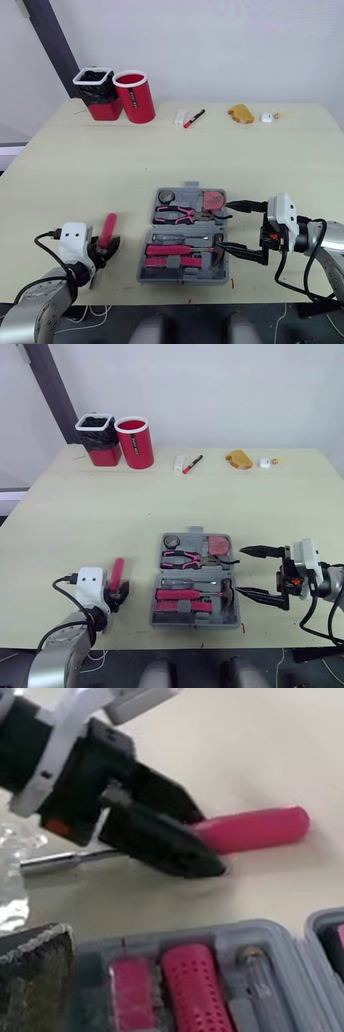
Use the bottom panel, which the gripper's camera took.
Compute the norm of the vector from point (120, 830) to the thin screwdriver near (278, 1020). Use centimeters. 14.6
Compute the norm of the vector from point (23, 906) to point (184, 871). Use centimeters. 9.0
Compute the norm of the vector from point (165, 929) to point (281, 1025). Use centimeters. 10.3
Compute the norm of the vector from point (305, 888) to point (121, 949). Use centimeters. 12.2
